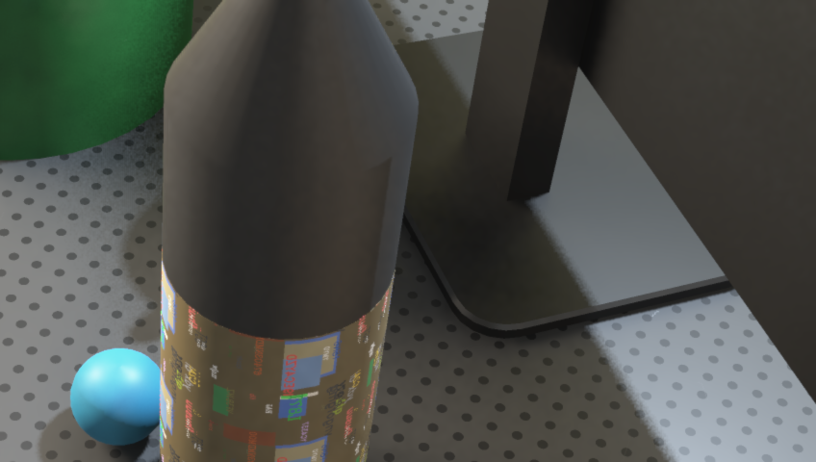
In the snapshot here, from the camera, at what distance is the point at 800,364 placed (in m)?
0.709

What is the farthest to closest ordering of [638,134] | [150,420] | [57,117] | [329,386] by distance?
[57,117] > [638,134] > [150,420] > [329,386]

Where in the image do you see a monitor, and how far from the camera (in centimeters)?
(597, 196), 90.3 centimeters

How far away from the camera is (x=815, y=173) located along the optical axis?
67.2 centimetres

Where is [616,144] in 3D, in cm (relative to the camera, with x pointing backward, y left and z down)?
(-93.5, -11.4, -4.7)

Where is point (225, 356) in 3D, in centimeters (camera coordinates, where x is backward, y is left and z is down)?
(-62.7, 6.7, 4.6)

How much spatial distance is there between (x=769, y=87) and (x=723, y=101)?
37 mm

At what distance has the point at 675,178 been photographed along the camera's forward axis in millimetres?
777

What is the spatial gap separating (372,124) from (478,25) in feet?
1.500

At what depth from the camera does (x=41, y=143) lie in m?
0.885

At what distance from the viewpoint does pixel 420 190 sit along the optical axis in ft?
2.927

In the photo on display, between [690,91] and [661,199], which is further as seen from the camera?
[661,199]

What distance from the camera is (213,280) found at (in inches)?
23.74

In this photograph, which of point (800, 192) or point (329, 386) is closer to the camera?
point (329, 386)

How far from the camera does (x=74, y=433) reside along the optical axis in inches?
30.26

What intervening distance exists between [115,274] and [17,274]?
4.7cm

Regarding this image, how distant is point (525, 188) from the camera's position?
892 mm

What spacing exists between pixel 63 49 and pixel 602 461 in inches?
13.00
